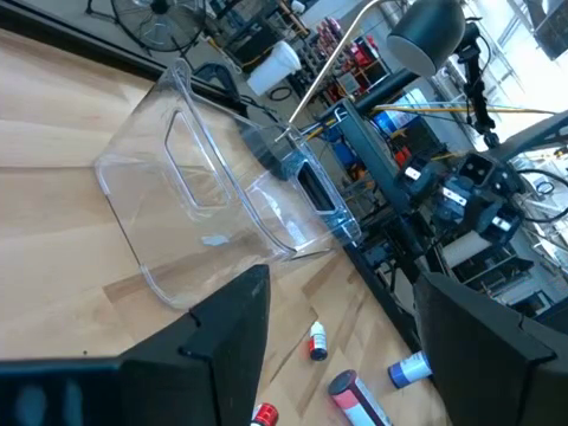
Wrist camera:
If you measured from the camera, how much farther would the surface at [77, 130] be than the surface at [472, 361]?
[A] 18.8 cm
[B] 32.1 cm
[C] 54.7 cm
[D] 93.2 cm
[A]
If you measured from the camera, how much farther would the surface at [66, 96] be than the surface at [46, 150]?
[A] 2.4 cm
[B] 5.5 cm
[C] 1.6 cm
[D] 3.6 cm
[D]
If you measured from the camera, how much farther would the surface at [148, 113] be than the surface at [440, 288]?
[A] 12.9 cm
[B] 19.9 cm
[B]
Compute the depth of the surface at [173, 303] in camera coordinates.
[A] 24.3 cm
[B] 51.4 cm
[A]
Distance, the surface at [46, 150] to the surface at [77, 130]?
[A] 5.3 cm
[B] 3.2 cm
[B]
